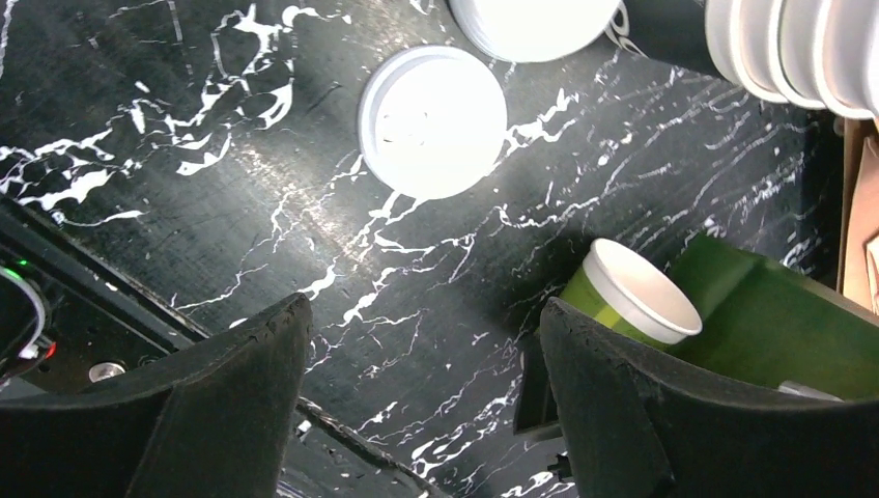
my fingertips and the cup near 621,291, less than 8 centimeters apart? No
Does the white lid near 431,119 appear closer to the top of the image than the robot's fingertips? Yes.
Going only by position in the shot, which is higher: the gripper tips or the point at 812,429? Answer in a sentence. In the shot, the gripper tips appear higher than the point at 812,429.
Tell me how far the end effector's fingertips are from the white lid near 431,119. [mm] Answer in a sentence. Measured at the fingertips, my distance to the white lid near 431,119 is 141 millimeters.
